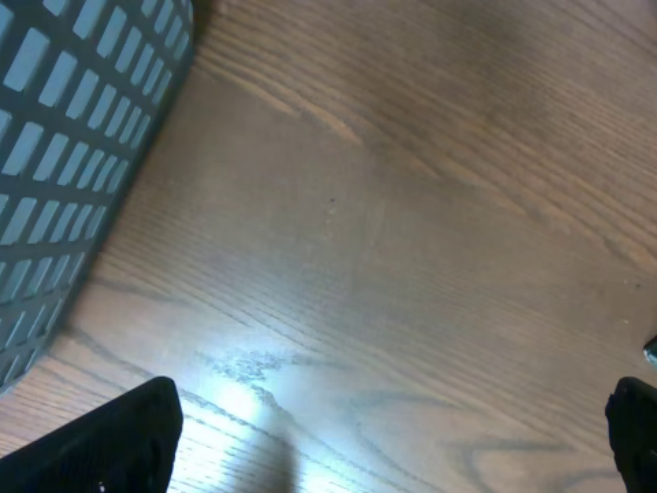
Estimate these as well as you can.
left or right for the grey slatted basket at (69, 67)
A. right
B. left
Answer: B. left
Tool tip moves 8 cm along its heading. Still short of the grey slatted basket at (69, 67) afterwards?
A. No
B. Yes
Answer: B. Yes
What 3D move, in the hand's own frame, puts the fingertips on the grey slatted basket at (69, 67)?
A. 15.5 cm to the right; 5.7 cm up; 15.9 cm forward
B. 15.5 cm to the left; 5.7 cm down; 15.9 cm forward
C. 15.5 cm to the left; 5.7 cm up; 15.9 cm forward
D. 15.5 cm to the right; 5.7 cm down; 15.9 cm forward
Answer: C. 15.5 cm to the left; 5.7 cm up; 15.9 cm forward
